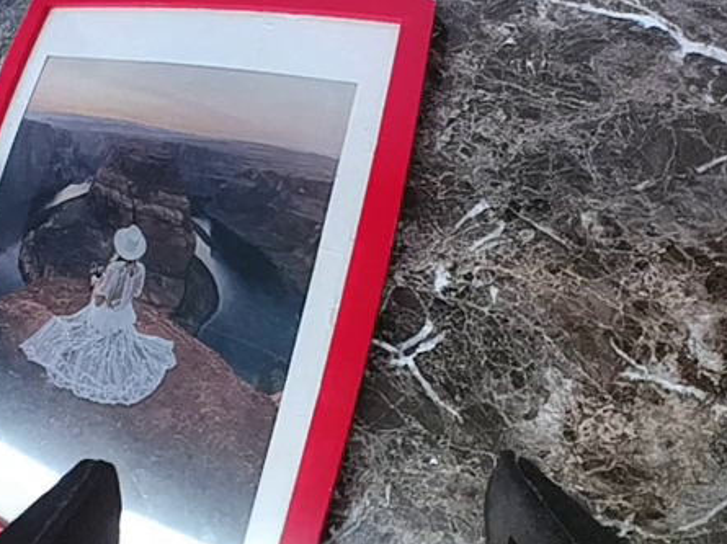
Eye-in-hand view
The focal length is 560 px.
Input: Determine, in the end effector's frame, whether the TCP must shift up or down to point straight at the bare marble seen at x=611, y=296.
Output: down
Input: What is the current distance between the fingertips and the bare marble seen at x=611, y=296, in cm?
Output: 23.0 cm
